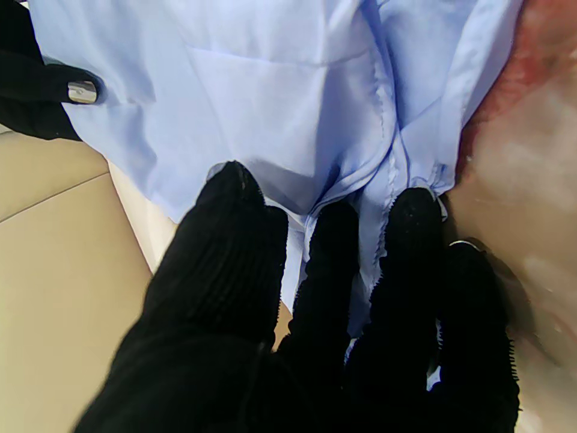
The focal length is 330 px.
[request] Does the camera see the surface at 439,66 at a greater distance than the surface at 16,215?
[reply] No.
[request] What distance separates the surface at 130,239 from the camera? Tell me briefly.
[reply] Roughly 18.1 inches from the viewpoint.
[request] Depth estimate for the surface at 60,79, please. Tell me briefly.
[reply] Depth: 7.4 inches.
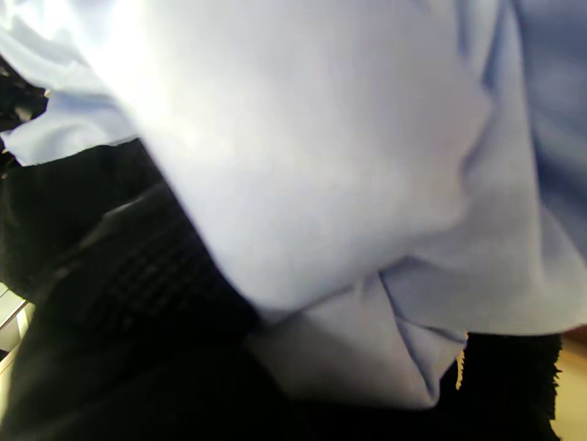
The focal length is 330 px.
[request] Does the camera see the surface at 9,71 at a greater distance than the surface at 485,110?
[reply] Yes.
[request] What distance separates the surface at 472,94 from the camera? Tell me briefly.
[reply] Roughly 2.3 inches from the viewpoint.
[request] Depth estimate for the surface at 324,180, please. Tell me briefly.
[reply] Depth: 2.2 inches.
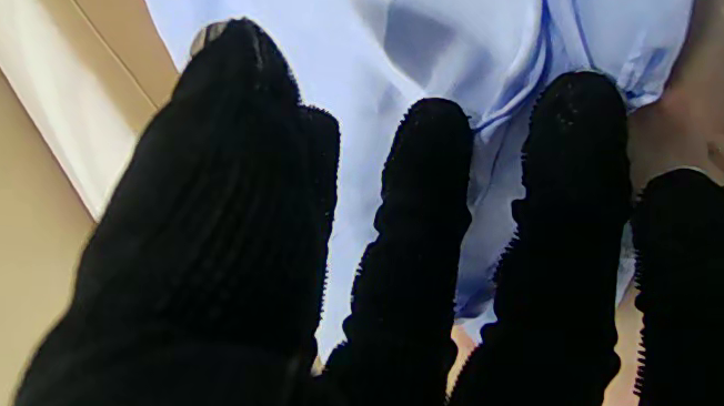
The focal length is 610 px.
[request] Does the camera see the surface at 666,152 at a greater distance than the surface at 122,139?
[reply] No.
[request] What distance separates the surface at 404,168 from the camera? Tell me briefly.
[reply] Roughly 5.1 inches from the viewpoint.
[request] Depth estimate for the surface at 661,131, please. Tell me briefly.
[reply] Depth: 5.2 inches.
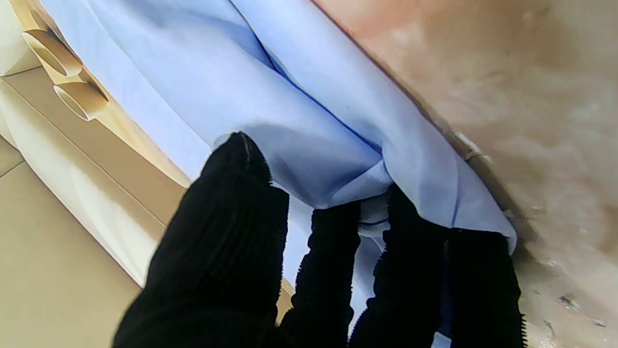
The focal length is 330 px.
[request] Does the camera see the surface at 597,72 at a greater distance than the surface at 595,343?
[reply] No.
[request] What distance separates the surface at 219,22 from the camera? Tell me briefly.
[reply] Roughly 5.2 inches from the viewpoint.
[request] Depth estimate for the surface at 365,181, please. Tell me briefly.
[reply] Depth: 4.8 inches.
